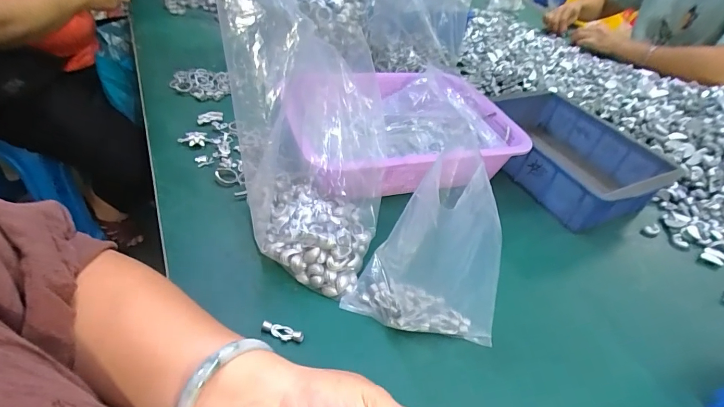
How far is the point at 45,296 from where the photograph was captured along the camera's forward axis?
21.5cm

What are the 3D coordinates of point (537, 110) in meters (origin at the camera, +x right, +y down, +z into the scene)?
(0.305, -0.162, 0.673)

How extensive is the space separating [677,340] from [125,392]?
0.502 meters

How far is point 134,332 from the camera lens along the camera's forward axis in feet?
0.796

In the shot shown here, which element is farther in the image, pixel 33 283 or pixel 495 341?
pixel 495 341

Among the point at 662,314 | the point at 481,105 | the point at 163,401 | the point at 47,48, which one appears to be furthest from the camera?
the point at 47,48

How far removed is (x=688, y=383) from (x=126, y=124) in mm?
1043

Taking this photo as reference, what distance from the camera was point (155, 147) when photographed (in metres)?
0.516

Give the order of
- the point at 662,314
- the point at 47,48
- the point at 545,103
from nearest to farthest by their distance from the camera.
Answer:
the point at 662,314
the point at 545,103
the point at 47,48

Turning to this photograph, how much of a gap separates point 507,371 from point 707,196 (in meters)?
0.461

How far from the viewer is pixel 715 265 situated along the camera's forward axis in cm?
48.6

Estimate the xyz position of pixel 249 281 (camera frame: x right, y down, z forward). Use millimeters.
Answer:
(-116, 81, 401)

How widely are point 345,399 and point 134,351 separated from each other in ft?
0.440

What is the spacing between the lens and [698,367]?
380mm

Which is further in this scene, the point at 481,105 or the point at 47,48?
the point at 47,48

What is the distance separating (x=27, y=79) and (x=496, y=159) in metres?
0.876

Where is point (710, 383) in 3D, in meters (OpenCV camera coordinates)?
(0.329, 0.171, 0.366)

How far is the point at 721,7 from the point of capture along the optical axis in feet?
3.010

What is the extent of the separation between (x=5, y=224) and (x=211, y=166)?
0.280m

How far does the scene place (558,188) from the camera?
1.654 feet

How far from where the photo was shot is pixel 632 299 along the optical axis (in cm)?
43.9

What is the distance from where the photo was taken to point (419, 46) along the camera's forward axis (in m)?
0.686

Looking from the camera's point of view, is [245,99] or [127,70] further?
[127,70]
